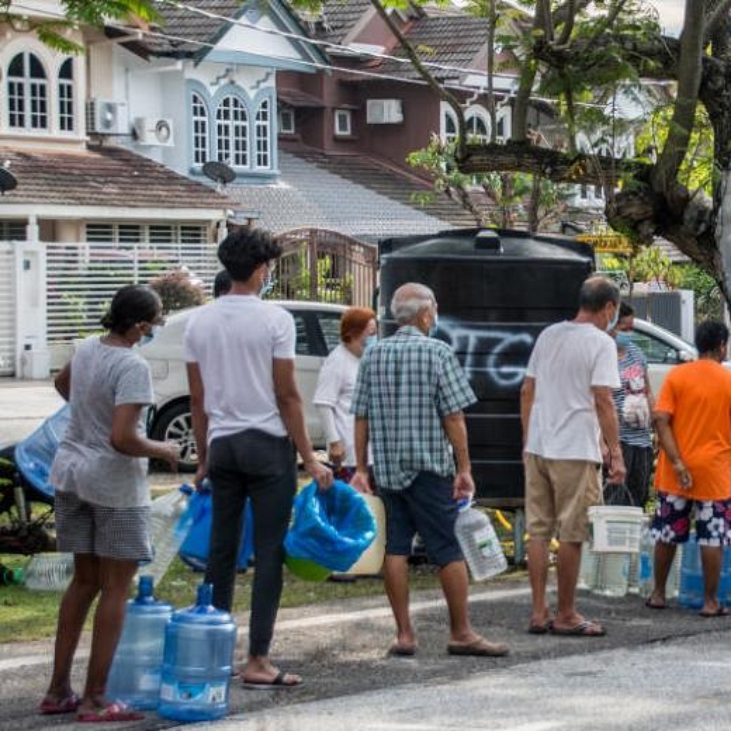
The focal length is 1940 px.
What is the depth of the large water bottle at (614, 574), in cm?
1085.9
